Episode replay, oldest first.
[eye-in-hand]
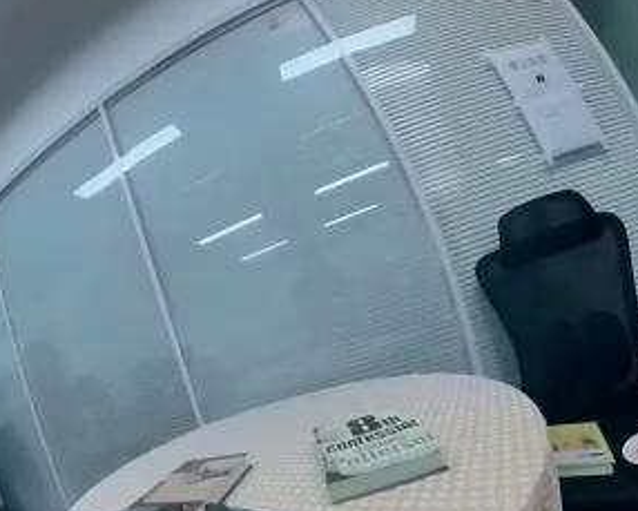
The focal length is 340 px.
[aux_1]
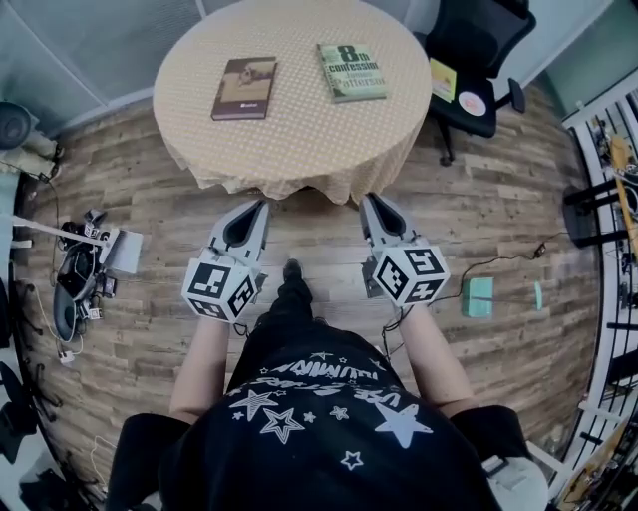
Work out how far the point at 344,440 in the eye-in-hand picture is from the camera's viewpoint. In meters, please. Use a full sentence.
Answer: The depth of the point at 344,440 in the eye-in-hand picture is 0.53 m.
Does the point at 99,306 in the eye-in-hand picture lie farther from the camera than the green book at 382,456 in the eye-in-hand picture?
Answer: Yes.
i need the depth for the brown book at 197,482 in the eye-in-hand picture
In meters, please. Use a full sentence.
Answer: The picture puts the brown book at 197,482 in the eye-in-hand picture at a depth of 0.47 m.
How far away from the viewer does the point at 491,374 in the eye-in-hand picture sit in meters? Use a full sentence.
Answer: The camera sees the point at 491,374 in the eye-in-hand picture at a depth of 1.19 m.
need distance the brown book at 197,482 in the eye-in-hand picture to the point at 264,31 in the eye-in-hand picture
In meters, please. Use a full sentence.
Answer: A straight line from the brown book at 197,482 in the eye-in-hand picture to the point at 264,31 in the eye-in-hand picture would be 1.71 m long.
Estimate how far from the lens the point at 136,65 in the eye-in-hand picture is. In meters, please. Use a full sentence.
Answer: The point at 136,65 in the eye-in-hand picture appears at a camera distance of 1.50 m.
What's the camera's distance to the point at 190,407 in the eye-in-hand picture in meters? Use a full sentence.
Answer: The range from the camera to the point at 190,407 in the eye-in-hand picture is 1.25 m.
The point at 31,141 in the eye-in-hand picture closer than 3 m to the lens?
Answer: Yes.
